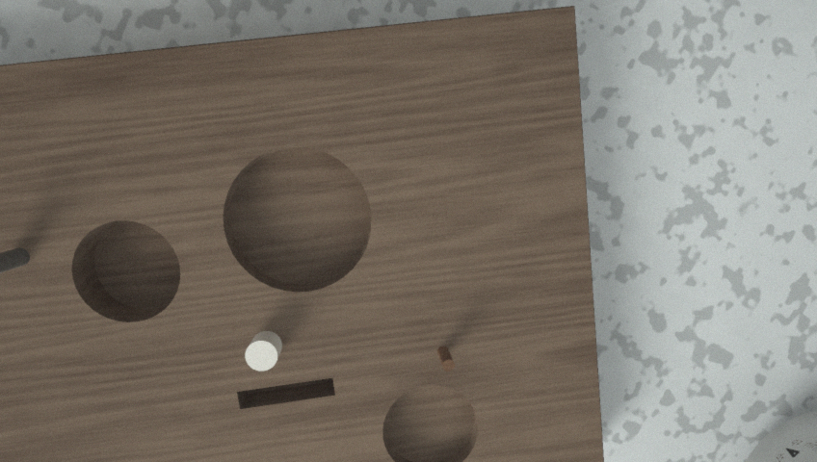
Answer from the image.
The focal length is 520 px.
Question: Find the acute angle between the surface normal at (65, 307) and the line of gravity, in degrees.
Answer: 0 degrees.

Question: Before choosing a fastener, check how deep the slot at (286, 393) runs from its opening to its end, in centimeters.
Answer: 1 cm.

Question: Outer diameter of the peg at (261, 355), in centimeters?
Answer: 1 cm.

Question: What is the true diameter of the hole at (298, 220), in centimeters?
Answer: 5 cm.

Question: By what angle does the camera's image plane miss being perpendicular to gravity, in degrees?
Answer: 10 degrees.

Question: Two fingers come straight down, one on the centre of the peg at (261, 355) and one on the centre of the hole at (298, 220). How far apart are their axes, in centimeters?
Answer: 4 cm.

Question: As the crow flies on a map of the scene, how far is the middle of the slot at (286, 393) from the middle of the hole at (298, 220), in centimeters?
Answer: 6 cm.

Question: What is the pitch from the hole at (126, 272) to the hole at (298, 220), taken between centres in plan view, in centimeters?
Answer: 6 cm.

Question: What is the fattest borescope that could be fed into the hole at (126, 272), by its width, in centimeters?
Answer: 3 cm.

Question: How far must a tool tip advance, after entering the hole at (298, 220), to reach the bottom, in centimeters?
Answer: 1 cm.

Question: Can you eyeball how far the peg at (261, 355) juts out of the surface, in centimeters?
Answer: 1 cm.

